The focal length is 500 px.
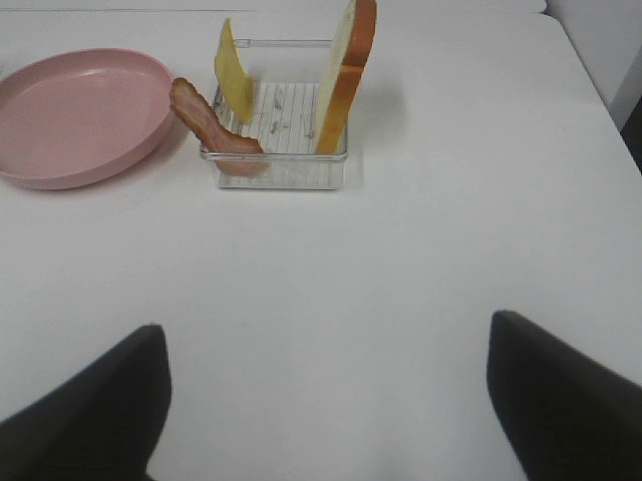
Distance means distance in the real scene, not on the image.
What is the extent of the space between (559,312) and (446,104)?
0.262 metres

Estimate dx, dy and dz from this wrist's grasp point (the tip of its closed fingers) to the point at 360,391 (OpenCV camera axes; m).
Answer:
(0.028, 0.087, 0.231)

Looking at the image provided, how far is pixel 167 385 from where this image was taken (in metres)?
0.118

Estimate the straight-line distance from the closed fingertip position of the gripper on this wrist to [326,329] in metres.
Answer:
0.268

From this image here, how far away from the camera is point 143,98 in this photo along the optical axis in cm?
55.8

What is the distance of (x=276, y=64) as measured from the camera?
22.58 inches

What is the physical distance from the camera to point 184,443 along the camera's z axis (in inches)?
13.10

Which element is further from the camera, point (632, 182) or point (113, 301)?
point (632, 182)

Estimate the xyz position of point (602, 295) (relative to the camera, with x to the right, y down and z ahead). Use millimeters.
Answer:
(221, 58, 398)

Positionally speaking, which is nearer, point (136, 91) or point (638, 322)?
point (638, 322)

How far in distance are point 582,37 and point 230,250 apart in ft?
1.600

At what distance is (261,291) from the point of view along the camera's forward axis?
0.406m

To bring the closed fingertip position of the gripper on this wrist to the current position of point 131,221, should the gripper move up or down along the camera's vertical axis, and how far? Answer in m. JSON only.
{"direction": "up", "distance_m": 0.031}

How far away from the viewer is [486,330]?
380 mm

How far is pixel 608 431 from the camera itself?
7.5 cm

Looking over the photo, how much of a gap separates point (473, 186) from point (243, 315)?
0.246 metres

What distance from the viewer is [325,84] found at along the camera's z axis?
490 millimetres

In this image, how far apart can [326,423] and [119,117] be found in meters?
0.387

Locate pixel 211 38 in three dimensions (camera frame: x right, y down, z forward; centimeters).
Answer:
(-14.0, -23.5, 64.6)

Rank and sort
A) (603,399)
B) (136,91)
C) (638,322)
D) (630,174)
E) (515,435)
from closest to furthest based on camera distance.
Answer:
(603,399) < (515,435) < (638,322) < (630,174) < (136,91)

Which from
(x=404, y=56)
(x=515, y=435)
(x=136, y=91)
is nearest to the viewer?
(x=515, y=435)

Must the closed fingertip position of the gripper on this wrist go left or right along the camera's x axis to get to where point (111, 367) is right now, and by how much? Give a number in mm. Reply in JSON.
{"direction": "left", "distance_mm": 39}

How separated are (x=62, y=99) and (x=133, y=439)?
55.5cm

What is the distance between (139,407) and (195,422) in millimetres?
264

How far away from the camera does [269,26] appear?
2.180 feet

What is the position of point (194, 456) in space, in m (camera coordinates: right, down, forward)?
(-0.082, 0.152, 0.328)

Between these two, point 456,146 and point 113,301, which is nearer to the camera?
point 113,301
